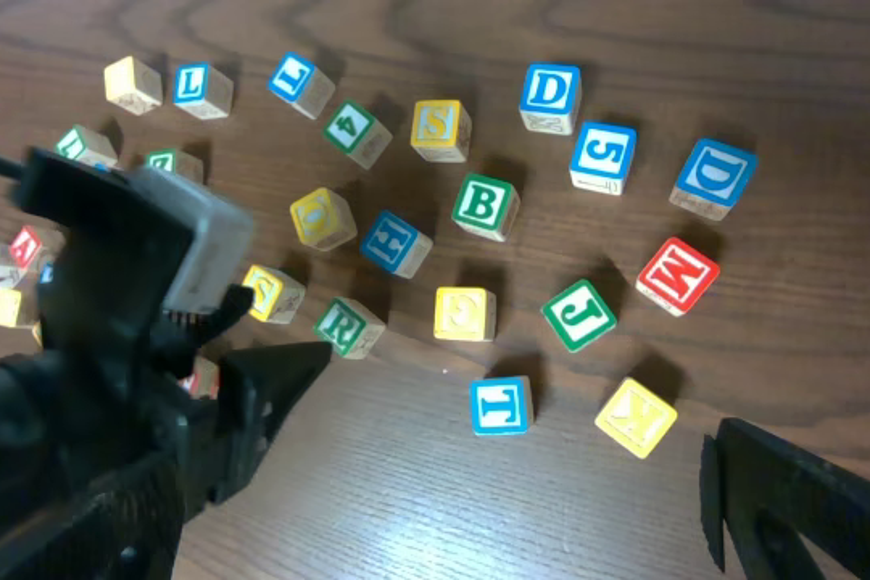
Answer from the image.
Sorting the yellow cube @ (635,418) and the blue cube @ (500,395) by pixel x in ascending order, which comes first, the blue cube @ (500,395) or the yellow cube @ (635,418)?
the blue cube
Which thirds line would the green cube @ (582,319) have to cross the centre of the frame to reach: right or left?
left
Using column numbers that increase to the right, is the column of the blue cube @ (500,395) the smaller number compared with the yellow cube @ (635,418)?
yes
